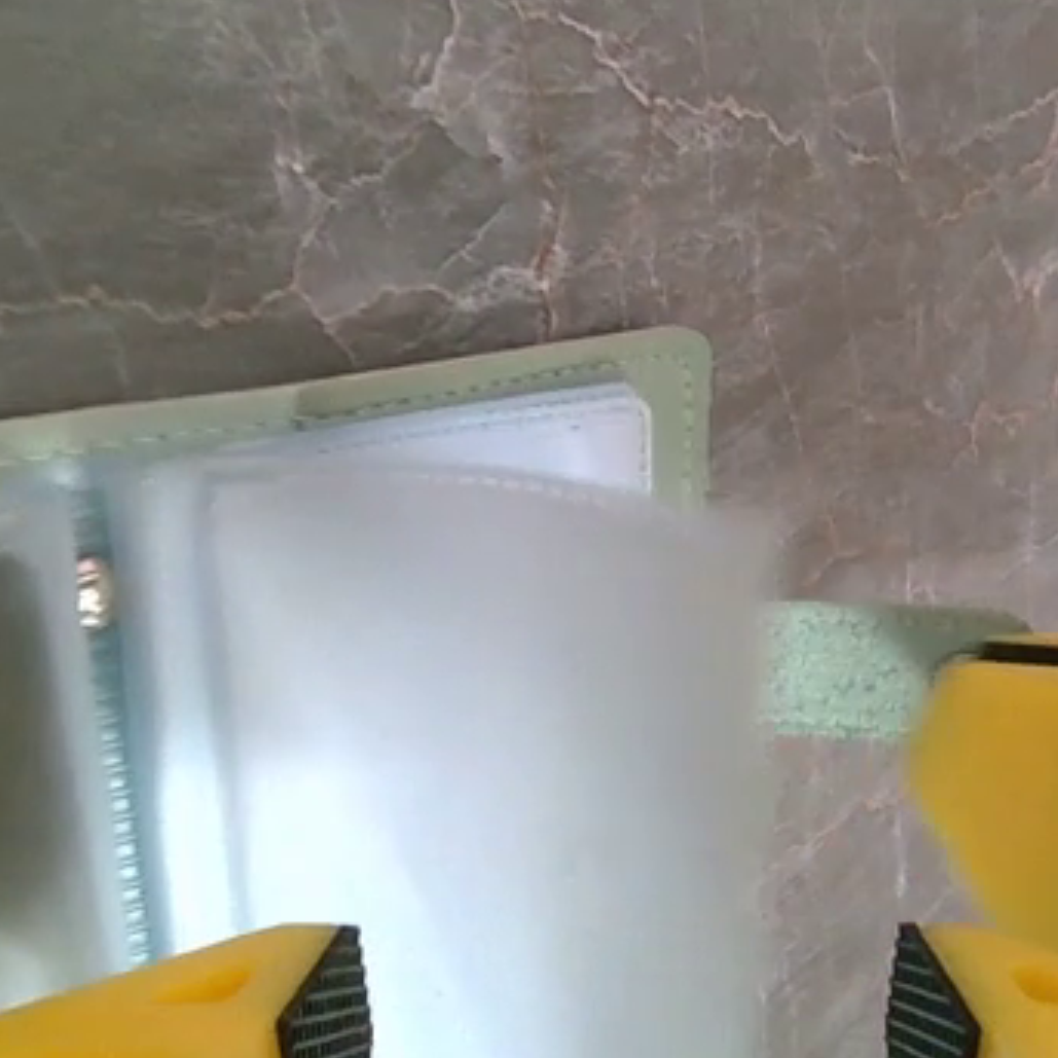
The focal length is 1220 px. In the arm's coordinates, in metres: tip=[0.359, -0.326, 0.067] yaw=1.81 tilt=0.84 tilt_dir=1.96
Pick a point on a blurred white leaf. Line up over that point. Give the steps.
Blurred white leaf: pixel (476, 840)
Going straight down, the gripper lands at: (280, 766)
Offset right in the image ≈ 0.024 m
Offset up in the image ≈ -0.020 m
Image right, in the arm's axes = (cos(yaw), sin(yaw)) = (cos(1.81), sin(1.81)) = (-0.237, 0.972)
Image up, in the arm's axes = (-sin(yaw), cos(yaw)) = (-0.972, -0.237)
Move = offset right × image right + offset up × image up = 0.024 × (-0.237, 0.972) + (-0.020) × (-0.972, -0.237) = (0.014, 0.028) m
Target = tip + move = (0.359, -0.326) + (0.014, 0.028) = (0.373, -0.298) m
Length of the move = √(0.014² + 0.028²) = 0.031 m
Lined up before the move (within 0.02 m)? 0.031 ≥ 0.02, so no
